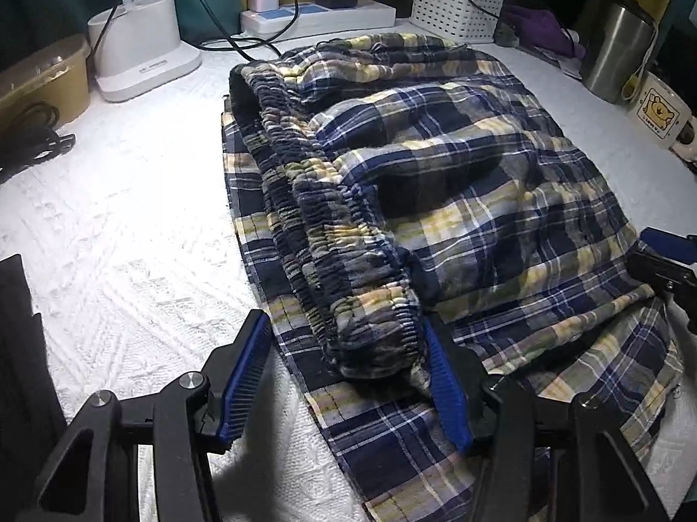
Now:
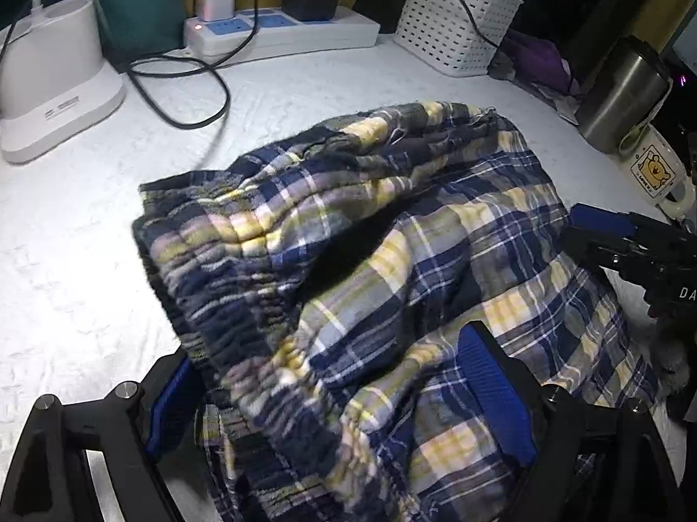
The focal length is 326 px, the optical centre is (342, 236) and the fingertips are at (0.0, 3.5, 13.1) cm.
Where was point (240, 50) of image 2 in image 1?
[287, 29]
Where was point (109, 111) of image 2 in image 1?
[191, 69]
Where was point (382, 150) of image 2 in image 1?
[368, 51]
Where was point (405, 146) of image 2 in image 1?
[386, 52]
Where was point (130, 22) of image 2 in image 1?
[199, 13]
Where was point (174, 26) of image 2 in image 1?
[233, 16]
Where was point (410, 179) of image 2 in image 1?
[392, 68]
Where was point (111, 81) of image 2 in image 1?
[191, 50]
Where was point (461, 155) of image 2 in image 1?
[440, 70]
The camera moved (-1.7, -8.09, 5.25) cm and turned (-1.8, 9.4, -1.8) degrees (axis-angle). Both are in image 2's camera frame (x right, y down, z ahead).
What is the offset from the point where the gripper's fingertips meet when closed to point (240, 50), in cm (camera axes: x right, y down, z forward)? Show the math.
In image 1: (287, 29)
Lens distortion: too large to triangulate
Depth by eye: about 21.6 cm
Right of the camera: about -8.0 cm
Down from the camera: about -14.5 cm
Offset = (right, down, depth) - fingertips = (-8.0, -14.5, 21.6) - (0.0, 3.5, 13.1) = (-8.0, -18.0, 8.5) cm
Between the fingers? no
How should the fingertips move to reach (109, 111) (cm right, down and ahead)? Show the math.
In image 1: (191, 69)
Lens distortion: too large to triangulate
Depth by eye: about 15.9 cm
Right of the camera: about -15.1 cm
Down from the camera: about -8.1 cm
Offset = (right, down, depth) - fingertips = (-15.1, -8.1, 15.9) - (0.0, 3.5, 13.1) = (-15.1, -11.6, 2.8) cm
Between the fingers? no
